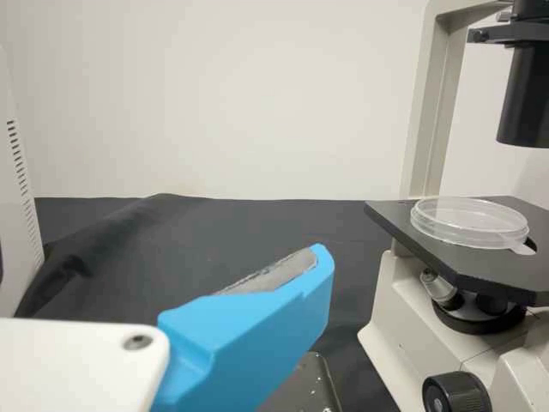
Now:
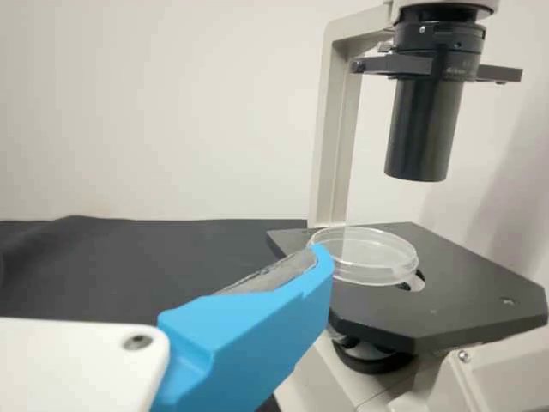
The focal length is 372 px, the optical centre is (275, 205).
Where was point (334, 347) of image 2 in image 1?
[434, 309]
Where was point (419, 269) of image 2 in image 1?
[528, 237]
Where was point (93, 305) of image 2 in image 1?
[194, 270]
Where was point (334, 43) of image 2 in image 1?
[437, 16]
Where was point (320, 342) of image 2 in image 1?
[419, 305]
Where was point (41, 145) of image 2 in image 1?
[137, 129]
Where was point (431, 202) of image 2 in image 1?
[528, 178]
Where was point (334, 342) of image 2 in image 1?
[436, 303]
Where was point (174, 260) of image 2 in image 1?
[257, 234]
